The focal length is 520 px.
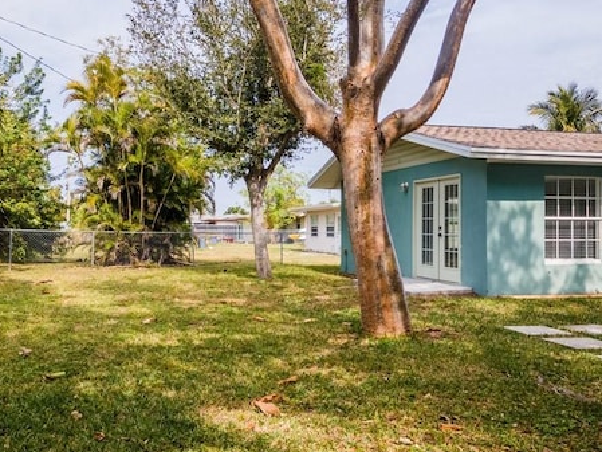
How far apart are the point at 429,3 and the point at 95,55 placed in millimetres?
12524

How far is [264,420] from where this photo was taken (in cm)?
336

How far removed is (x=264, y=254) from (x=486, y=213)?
5540mm

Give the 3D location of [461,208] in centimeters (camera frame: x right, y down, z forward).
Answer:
(307, -34, 994)

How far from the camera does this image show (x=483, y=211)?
936cm

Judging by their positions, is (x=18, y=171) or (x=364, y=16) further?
(x=18, y=171)

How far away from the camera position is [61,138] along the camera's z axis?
14.9m

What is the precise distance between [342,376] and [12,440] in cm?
237

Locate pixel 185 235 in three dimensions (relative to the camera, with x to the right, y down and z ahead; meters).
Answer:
(-3.46, 0.27, 15.87)

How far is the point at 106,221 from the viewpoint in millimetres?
14844

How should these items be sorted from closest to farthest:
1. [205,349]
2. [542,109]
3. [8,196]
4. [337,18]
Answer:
[205,349], [337,18], [8,196], [542,109]

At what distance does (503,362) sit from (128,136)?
12385 millimetres

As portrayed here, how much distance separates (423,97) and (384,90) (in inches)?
21.1

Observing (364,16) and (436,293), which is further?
(436,293)

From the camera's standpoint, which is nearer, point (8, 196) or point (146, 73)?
point (146, 73)

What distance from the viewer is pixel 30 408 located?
3501 millimetres

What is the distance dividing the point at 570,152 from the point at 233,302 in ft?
21.1

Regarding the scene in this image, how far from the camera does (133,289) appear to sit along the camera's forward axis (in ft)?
33.2

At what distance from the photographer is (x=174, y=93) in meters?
11.9

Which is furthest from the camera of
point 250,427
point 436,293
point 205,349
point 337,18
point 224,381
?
point 337,18

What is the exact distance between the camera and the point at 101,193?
15.1 metres

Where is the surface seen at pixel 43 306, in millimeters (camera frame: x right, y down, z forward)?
(-3731, 1162, 7729)

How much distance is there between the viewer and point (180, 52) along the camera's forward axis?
11.8 m
